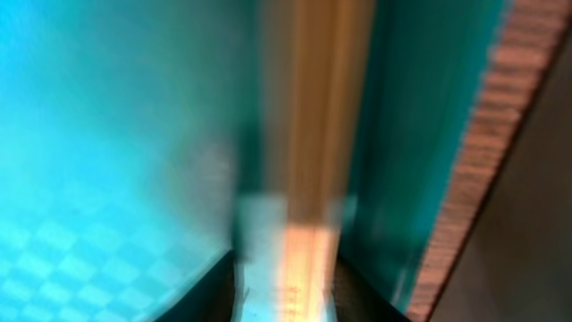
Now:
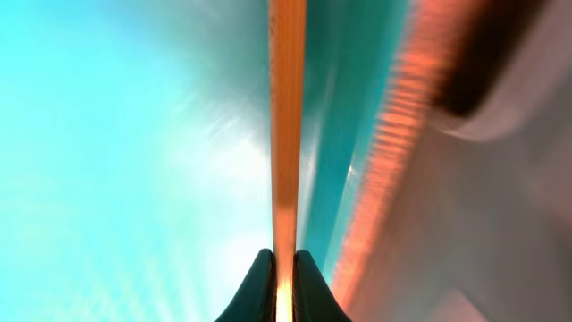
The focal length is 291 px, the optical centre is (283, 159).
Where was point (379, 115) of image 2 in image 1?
[488, 54]
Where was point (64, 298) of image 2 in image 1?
out of view
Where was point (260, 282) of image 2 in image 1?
on the gripper
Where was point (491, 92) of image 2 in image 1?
out of view
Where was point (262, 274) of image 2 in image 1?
on the gripper
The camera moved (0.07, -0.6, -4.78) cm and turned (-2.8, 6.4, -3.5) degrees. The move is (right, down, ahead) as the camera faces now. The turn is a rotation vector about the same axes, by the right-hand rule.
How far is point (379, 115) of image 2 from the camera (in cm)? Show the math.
Match in image 1: (488, 54)
Lens distortion: small
With the camera's turn undone = (488, 54) rotated by (2.8, -6.4, 3.5) degrees = (452, 57)
Disparity in x = 452 - 379 = 73 px
Pixels from centre = 452 - 283 = 169 px
Depth = (focal length · move right - pixels from centre · move ahead) / disparity = (291 · 0.07 - 169 · (-4.78)) / 73 = (20.37 - (-807.82)) / 73 = 828.19 / 73 = 11.3 cm
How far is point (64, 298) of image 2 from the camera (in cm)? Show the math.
Match in image 1: out of view, so can't triangulate
Depth ≈ 18.2 cm
